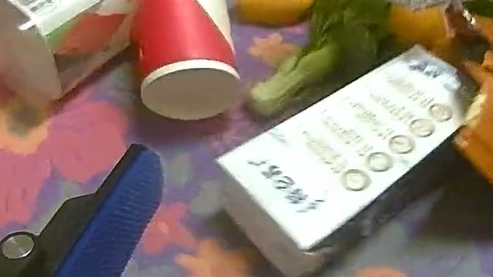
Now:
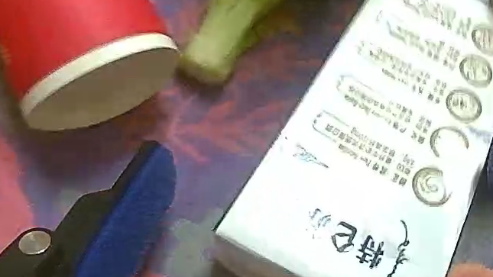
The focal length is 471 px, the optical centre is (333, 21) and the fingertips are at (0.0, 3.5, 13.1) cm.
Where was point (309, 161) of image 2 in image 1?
[283, 143]
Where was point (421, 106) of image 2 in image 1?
[370, 137]
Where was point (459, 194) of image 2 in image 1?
[373, 190]
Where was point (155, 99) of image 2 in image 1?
[225, 116]
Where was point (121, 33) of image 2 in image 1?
[207, 58]
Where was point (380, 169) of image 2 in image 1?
[326, 161]
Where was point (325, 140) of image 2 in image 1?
[299, 137]
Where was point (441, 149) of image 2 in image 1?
[372, 163]
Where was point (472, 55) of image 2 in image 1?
[424, 118]
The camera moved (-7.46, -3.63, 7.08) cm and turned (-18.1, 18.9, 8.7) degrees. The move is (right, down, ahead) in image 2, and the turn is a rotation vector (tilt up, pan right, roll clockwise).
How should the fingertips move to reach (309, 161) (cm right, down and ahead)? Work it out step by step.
In image 1: (283, 143)
Lens distortion: small
With the camera's turn undone = (283, 143) rotated by (18.1, -18.9, -8.7) degrees = (127, 14)
Shift in x = 127 - 309 = -182 px
Pixels from centre = 127 - 333 = -206 px
Depth = (focal length * move right - pixels from centre * move ahead) / shift = (471 * (-7.46) - (-206) * 7.08) / (-182) = (-3513.66 - (-1458.48)) / (-182) = -2055.18 / (-182) = 11.3 cm
Right of the camera = (x - centre x) * depth / focal length = (309 - 333) * 11.3 / 471 = -0.6 cm
Down from the camera = (y - centre y) * depth / focal length = (161 - 21) * 11.3 / 471 = 3.4 cm
Offset = (right, down, depth) - fingertips = (-0.6, 3.4, 11.3) - (0.0, 3.5, 13.1) = (-0.6, -0.1, -1.8) cm
Between the fingers? yes
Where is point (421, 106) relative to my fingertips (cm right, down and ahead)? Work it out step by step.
In image 1: (370, 137)
Lens distortion: small
With the camera's turn undone = (370, 137) rotated by (18.1, -18.9, -8.7) degrees = (218, -9)
Shift in x = 218 - 421 = -203 px
Pixels from centre = 218 - 333 = -115 px
Depth = (focal length * move right - pixels from centre * move ahead) / shift = (471 * (-7.46) - (-115) * 7.08) / (-203) = (-3513.66 - (-814.2)) / (-203) = -2699.46 / (-203) = 13.3 cm
Right of the camera = (x - centre x) * depth / focal length = (421 - 333) * 13.3 / 471 = 2.5 cm
Down from the camera = (y - centre y) * depth / focal length = (106 - 21) * 13.3 / 471 = 2.4 cm
Offset = (right, down, depth) - fingertips = (2.5, 2.4, 13.3) - (0.0, 3.5, 13.1) = (2.5, -1.1, 0.2) cm
Between the fingers? maybe
